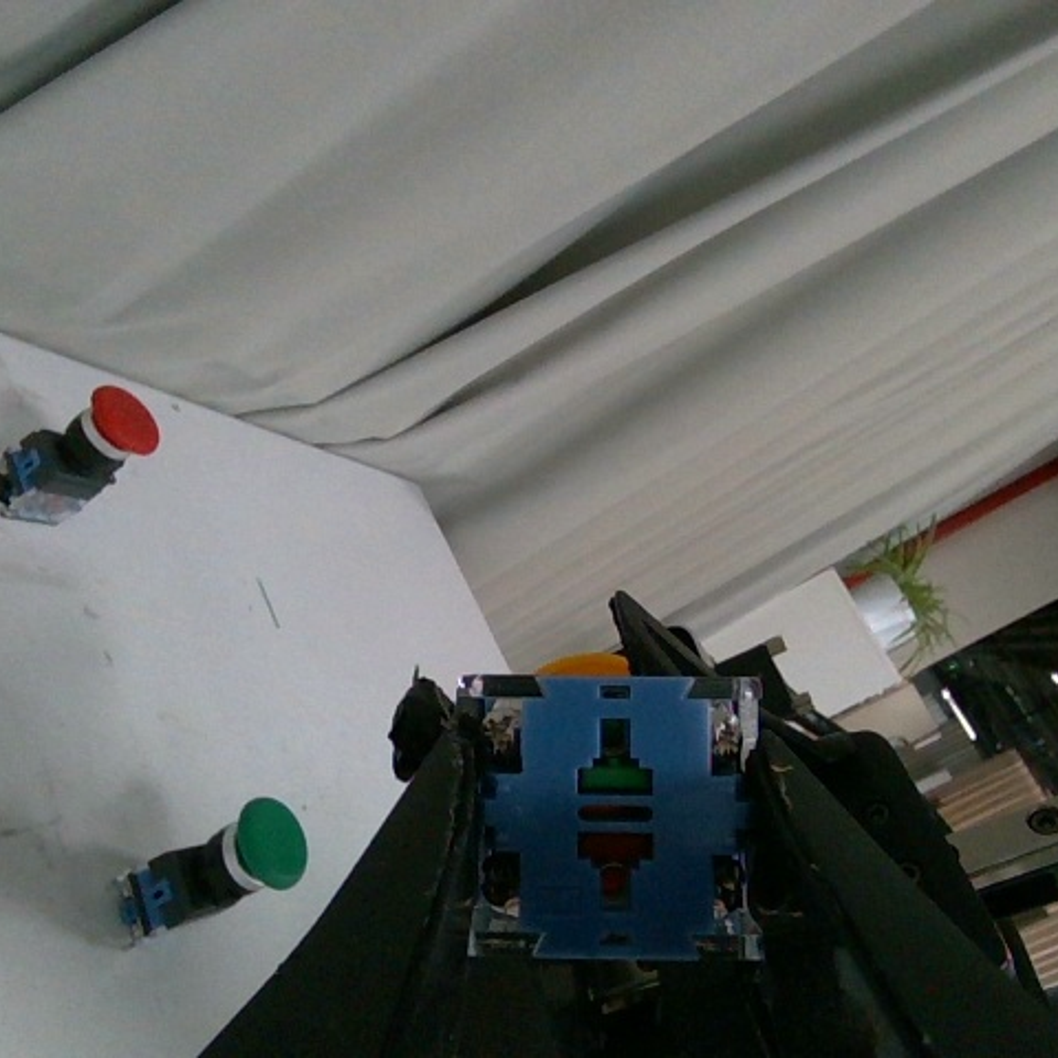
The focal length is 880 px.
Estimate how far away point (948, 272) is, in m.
0.838
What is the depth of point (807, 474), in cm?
128.0
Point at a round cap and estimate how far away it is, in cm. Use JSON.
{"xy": [272, 849], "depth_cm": 35.5}
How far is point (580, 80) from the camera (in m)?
0.477
